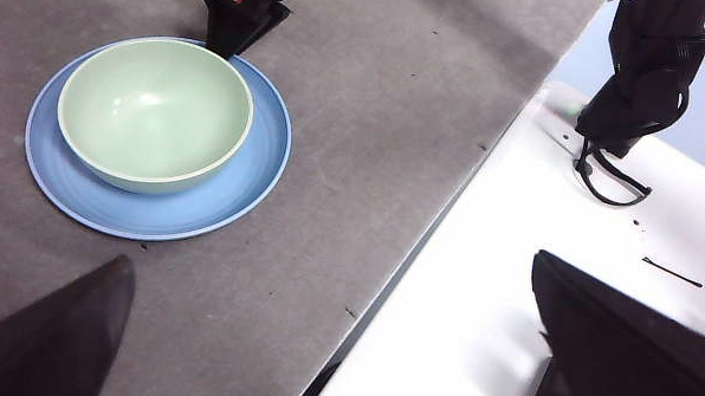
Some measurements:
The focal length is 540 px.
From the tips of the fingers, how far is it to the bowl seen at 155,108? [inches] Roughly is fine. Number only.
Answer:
15
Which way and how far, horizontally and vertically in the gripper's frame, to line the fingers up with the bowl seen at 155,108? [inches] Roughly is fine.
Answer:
6 to the left / 3 down
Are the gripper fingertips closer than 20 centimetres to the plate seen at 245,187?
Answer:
No
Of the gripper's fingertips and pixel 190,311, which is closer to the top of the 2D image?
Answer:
The gripper's fingertips
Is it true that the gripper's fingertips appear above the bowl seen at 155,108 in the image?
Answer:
No
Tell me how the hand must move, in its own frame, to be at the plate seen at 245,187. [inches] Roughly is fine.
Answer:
3 to the left / 5 down / 11 forward
